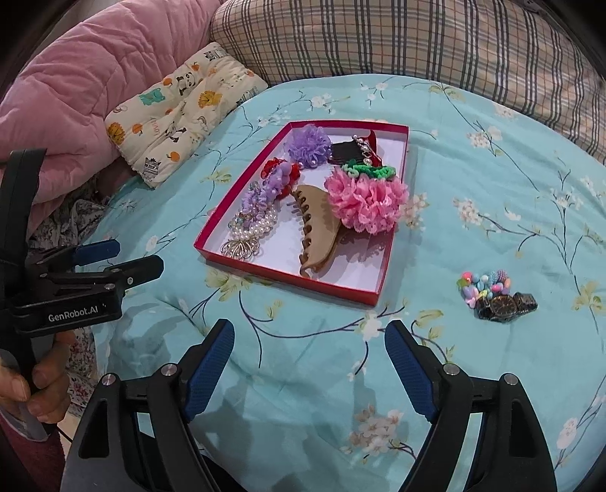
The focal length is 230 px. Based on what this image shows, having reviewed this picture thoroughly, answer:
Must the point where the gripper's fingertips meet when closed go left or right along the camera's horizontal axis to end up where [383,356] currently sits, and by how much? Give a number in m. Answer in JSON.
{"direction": "right", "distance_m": 0.058}

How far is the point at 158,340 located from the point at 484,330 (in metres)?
0.295

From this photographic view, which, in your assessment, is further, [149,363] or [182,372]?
[149,363]

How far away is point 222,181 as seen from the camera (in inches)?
14.11

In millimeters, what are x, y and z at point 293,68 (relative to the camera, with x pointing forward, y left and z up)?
(466, 37, 510)

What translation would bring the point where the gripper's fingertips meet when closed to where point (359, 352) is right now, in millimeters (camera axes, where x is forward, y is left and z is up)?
(43, -40, -37)

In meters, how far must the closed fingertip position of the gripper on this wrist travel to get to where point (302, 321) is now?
0.072

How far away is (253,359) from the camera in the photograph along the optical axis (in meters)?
0.190

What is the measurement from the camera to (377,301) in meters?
0.191

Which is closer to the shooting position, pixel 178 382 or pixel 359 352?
pixel 178 382

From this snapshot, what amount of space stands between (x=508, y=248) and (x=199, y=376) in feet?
1.002

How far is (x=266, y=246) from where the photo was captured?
26.2 cm

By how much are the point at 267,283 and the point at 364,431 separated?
0.163m

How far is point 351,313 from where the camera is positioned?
0.193 metres

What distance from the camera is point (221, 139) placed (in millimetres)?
449

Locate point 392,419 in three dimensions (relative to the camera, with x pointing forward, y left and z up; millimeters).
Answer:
(138, -64, -121)

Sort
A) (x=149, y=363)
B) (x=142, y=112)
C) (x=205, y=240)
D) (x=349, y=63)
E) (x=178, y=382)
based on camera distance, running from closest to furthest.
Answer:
1. (x=178, y=382)
2. (x=149, y=363)
3. (x=205, y=240)
4. (x=142, y=112)
5. (x=349, y=63)

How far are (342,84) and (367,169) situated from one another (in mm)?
357

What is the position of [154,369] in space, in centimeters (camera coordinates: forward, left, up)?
(15.8, 13.6, -9.7)

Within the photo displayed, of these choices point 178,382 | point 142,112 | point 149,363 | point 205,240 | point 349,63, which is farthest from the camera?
point 349,63

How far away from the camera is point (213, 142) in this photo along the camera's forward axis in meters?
0.455

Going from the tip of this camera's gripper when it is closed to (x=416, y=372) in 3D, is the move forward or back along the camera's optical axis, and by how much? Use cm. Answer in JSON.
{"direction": "back", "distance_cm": 5.0}

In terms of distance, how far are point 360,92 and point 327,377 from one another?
499mm

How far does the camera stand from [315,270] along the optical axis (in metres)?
0.217

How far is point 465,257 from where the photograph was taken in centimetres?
20.6

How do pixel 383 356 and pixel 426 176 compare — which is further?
pixel 426 176

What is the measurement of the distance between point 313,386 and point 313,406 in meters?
0.017
